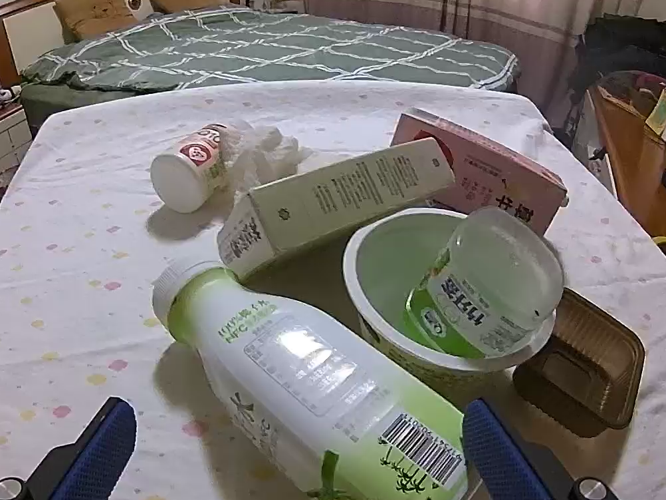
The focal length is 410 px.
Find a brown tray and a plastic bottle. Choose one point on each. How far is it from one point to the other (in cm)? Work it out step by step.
Brown tray: at (583, 380), depth ≈ 17.9 cm
Plastic bottle: at (369, 443), depth ≈ 11.0 cm
Gap in the image plane ≈ 13.7 cm
Depth gap = 17.9 − 11.0 = 6.9 cm
Straight-line distance = √(gap in the image plane² + depth gap²) = √(13.7² + 6.9²) = 15.3 cm
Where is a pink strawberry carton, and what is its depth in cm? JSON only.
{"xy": [495, 176], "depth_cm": 23.6}
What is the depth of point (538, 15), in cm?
195.6
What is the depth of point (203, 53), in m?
1.453
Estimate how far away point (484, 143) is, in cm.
23.1
